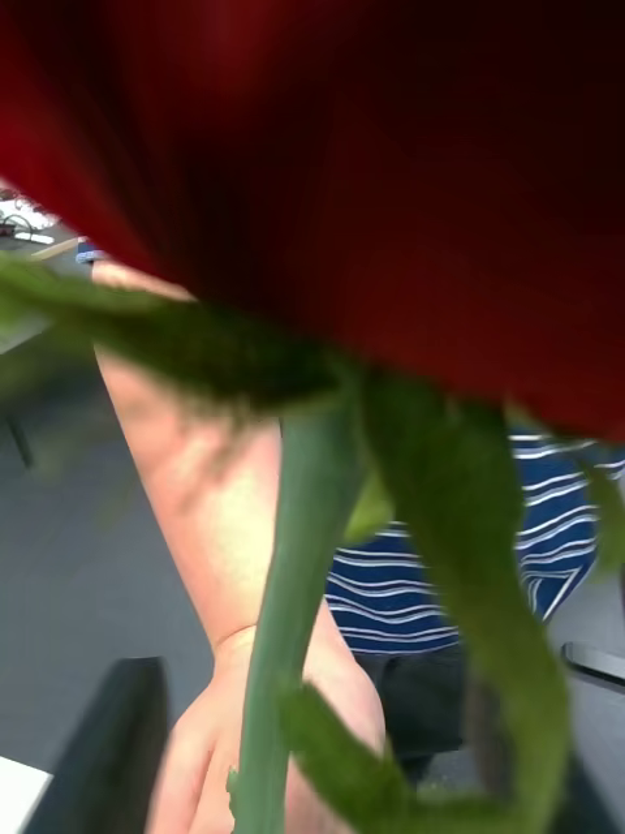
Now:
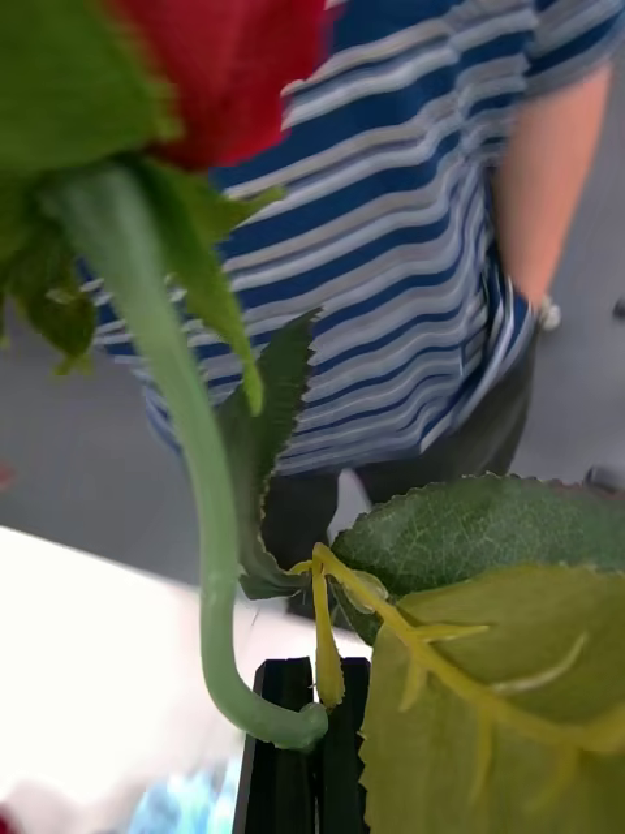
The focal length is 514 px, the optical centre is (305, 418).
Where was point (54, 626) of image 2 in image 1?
out of view
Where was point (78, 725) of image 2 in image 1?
out of view
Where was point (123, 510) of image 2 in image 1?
[49, 688]
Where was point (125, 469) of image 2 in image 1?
[58, 636]
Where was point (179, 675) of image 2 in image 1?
out of view
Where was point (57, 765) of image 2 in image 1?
out of view
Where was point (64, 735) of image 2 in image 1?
out of view
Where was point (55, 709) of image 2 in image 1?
out of view
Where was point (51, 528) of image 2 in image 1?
out of view
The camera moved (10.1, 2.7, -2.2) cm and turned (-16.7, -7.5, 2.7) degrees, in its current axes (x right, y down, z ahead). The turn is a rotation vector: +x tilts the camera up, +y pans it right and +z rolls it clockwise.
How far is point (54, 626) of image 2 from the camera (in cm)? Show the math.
Same point in image 1: out of view, so can't triangulate
Estimated depth ≈ 51.4 cm
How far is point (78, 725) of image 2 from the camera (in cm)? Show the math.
Same point in image 1: out of view, so can't triangulate
Estimated depth ≈ 45.1 cm
